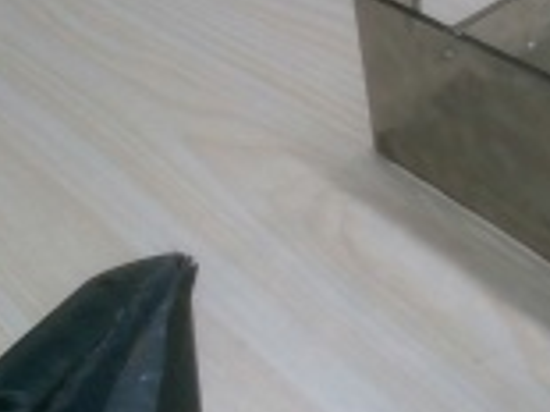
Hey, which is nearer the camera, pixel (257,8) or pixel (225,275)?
pixel (225,275)
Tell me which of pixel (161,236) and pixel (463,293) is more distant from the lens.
pixel (161,236)
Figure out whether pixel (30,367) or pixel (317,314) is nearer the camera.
pixel (30,367)
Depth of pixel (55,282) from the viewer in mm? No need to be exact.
about 301 mm
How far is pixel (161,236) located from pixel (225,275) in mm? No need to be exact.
about 35 mm
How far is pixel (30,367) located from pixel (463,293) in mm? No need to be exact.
about 205 mm
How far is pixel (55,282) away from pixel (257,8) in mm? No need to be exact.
about 195 mm
